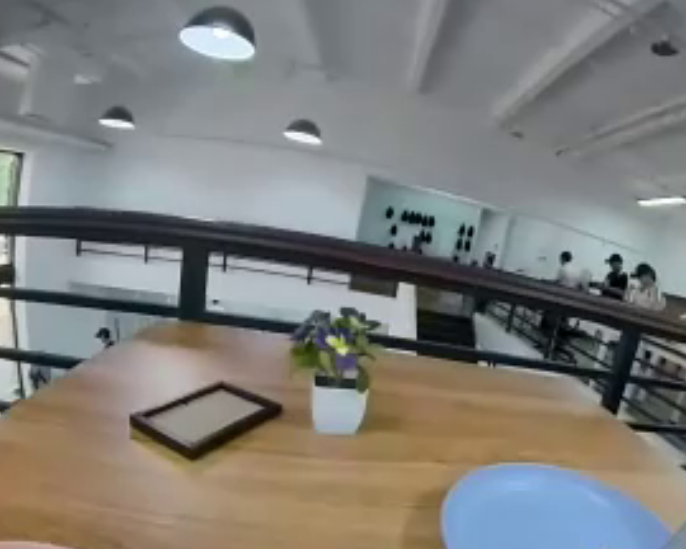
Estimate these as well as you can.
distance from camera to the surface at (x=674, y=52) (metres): 1.91
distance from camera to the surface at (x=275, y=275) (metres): 5.63
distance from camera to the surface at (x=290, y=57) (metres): 5.44
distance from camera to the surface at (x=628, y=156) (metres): 4.82
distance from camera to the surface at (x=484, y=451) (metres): 0.45
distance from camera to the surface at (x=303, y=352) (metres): 0.46
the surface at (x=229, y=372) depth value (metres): 0.65
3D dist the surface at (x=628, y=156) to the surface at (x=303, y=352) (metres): 6.38
